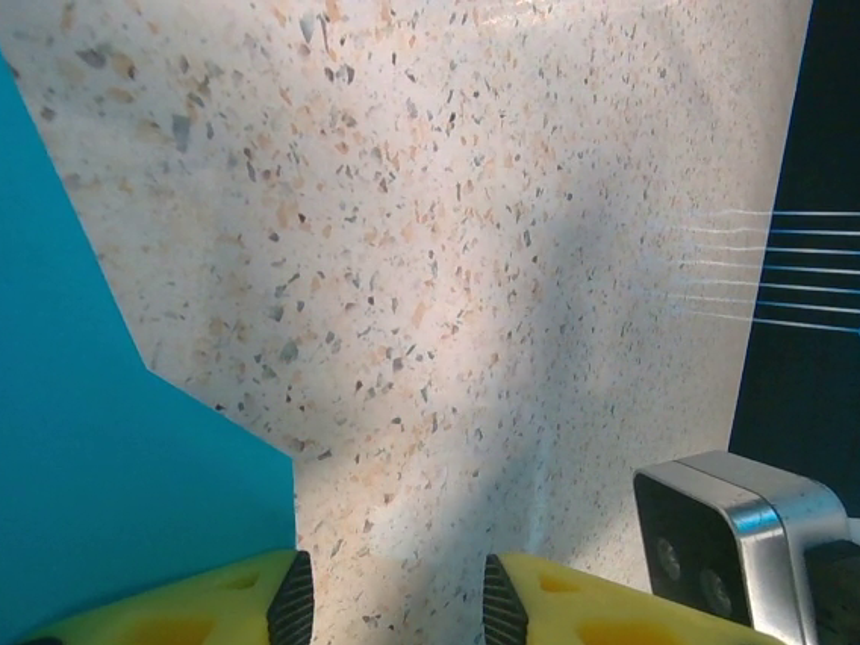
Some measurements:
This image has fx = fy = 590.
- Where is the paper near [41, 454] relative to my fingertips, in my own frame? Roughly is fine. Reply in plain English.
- The move that takes the tool tip to the paper near [41, 454], in its own frame, is 4 cm to the left, 4 cm up and 2 cm back.
